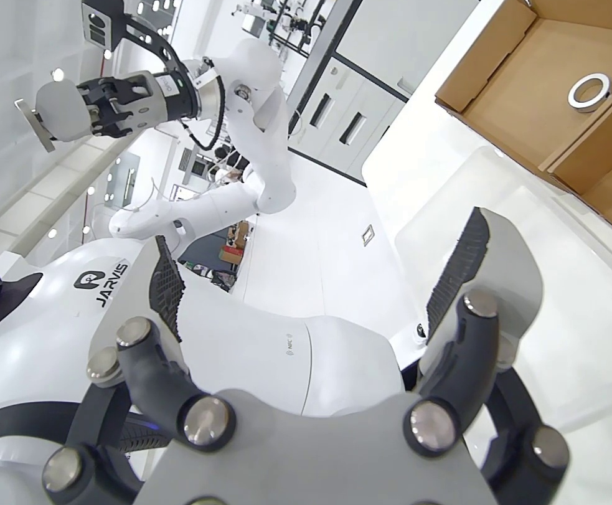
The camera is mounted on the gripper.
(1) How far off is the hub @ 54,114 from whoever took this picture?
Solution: roughly 284 mm
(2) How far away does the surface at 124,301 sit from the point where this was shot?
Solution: roughly 95 mm
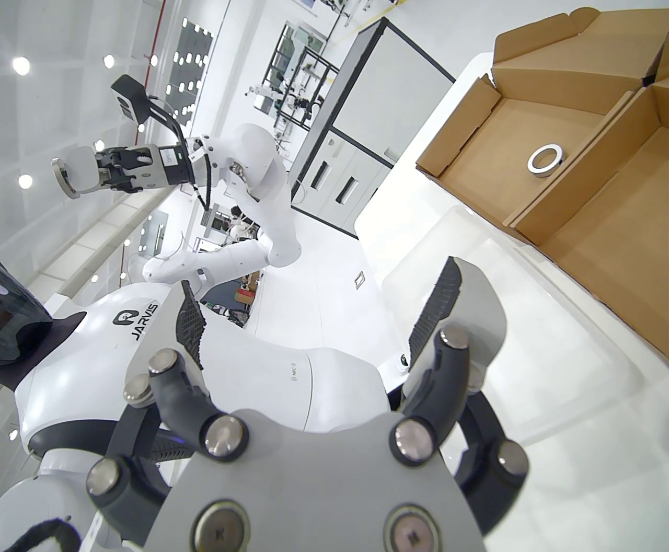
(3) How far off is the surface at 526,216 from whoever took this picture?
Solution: roughly 311 mm
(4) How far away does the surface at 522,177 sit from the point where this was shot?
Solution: roughly 399 mm
